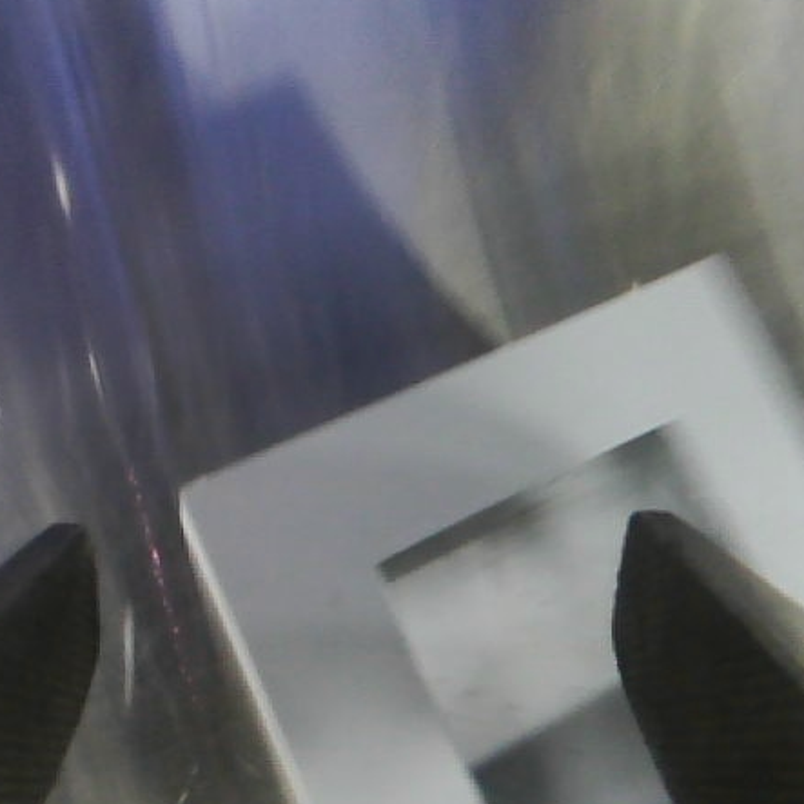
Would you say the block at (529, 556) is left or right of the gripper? right
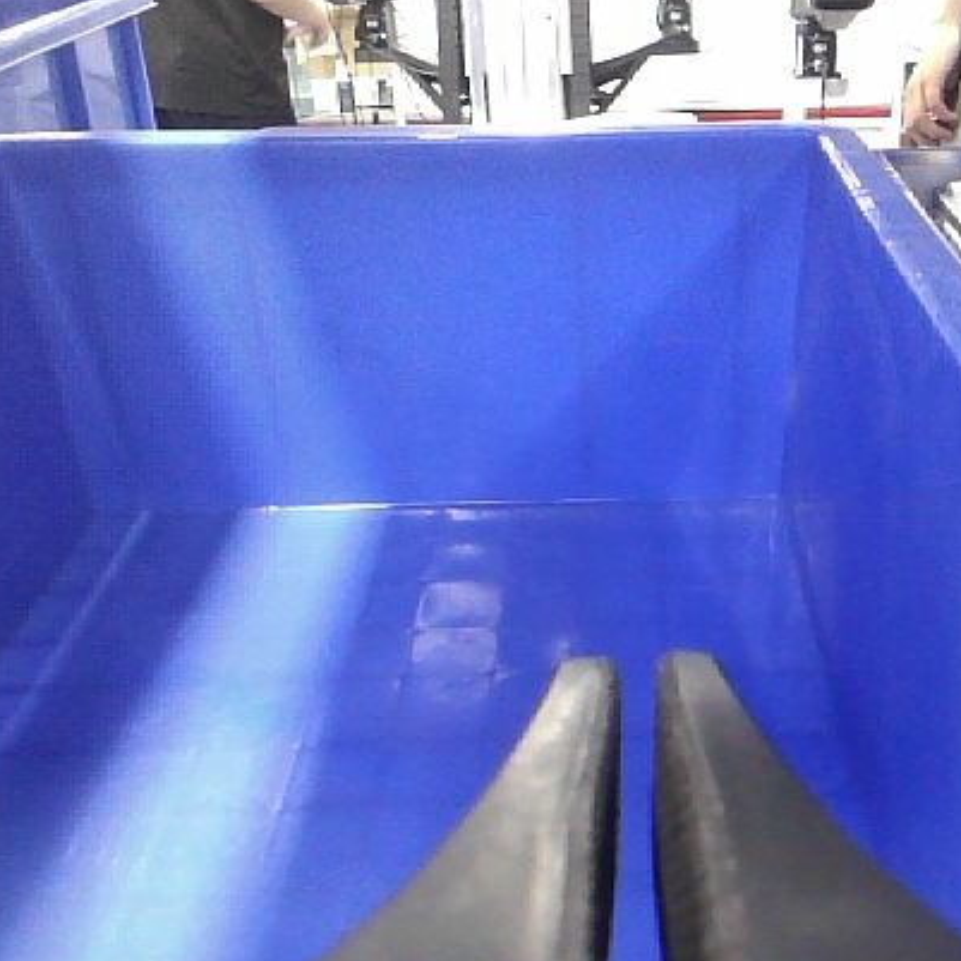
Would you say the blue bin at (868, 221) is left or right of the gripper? right
